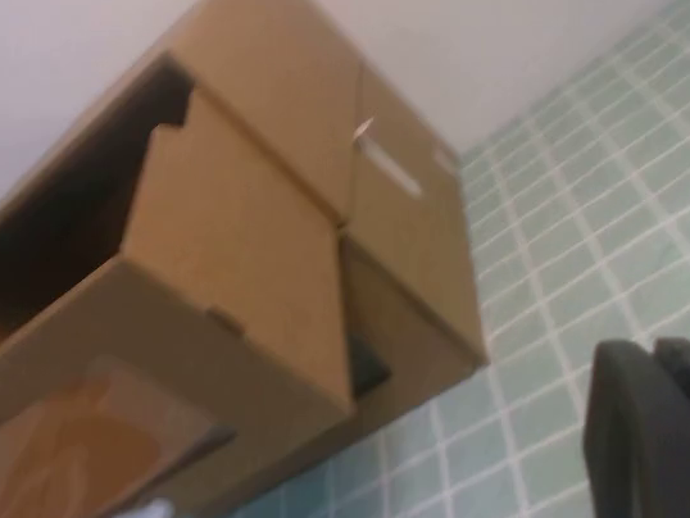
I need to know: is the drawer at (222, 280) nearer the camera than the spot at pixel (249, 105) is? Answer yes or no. Yes.
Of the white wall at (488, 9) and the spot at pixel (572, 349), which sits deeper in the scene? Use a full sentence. Given the white wall at (488, 9) and the spot at pixel (572, 349), the farther one from the lens is the white wall at (488, 9).
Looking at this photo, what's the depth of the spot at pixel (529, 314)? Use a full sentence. The spot at pixel (529, 314) lies at roughly 0.512m from the camera.
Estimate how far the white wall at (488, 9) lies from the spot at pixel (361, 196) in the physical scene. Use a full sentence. Between the spot at pixel (361, 196) and the white wall at (488, 9), the distance is 0.292m.
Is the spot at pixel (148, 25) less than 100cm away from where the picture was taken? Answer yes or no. Yes.
